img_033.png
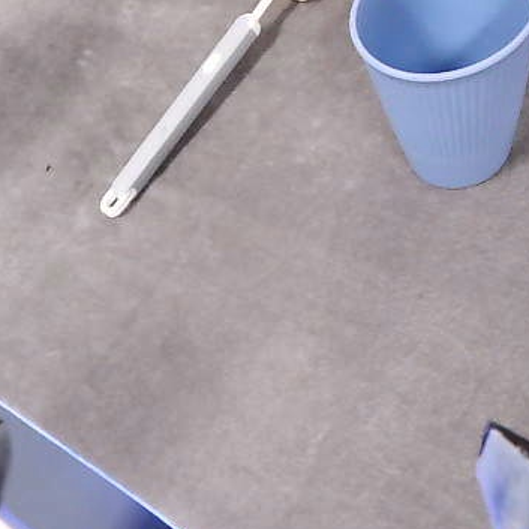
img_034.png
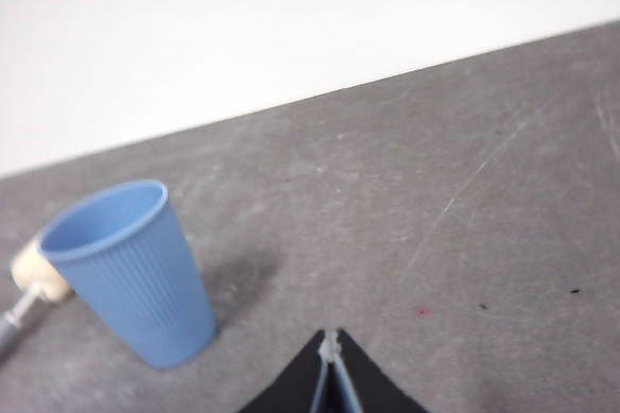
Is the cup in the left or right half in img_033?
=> right
